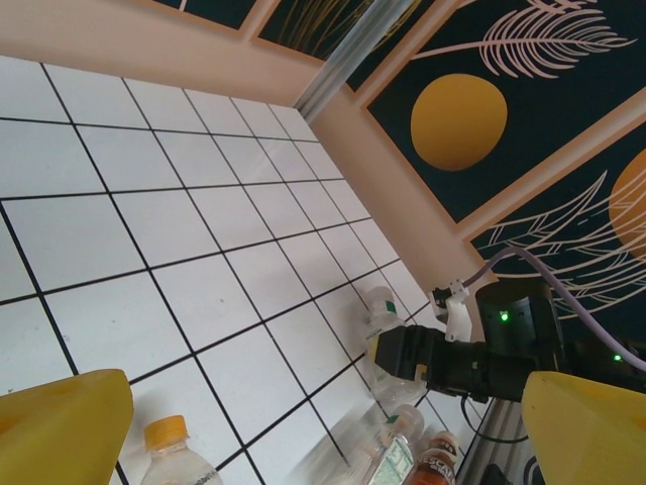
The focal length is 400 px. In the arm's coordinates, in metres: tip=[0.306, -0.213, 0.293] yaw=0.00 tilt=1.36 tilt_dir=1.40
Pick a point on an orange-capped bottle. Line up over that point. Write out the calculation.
Orange-capped bottle: pixel (436, 469)
Spot straight below the gripper: below the image
Error right in the image ≈ 0.336 m
Error up in the image ≈ 0.113 m
Image right, in the arm's axes = (cos(yaw), sin(yaw)) = (cos(0.00), sin(0.00)) = (1.000, 0.000)
Image up, in the arm's axes = (-sin(yaw), cos(yaw)) = (0.000, 1.000)
Move = error right × image right + error up × image up = 0.336 × (1.000, 0.000) + 0.113 × (0.000, 1.000) = (0.336, 0.113) m
New position = tip + move = (0.306, -0.213) + (0.336, 0.113) = (0.642, -0.100) m
Length of the move = √(0.336² + 0.113²) = 0.354 m
Lined up to begin with (within 0.02 m)? 0.354 ≥ 0.02, so no
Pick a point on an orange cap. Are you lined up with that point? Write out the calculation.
Orange cap: pixel (165, 431)
Spot straight below the gripper: below the image
Error right in the image ≈ 0.039 m
Error up in the image ≈ 0.078 m
Image right, in the arm's axes = (cos(yaw), sin(yaw)) = (cos(0.00), sin(0.00)) = (1.000, 0.000)
Image up, in the arm's axes = (-sin(yaw), cos(yaw)) = (0.000, 1.000)
Move = error right × image right + error up × image up = 0.039 × (1.000, 0.000) + 0.078 × (0.000, 1.000) = (0.039, 0.078) m
New position = tip + move = (0.306, -0.213) + (0.039, 0.078) = (0.345, -0.135) m
Length of the move = √(0.039² + 0.078²) = 0.087 m
Lined up (within 0.02 m)? 0.087 ≥ 0.02, so no
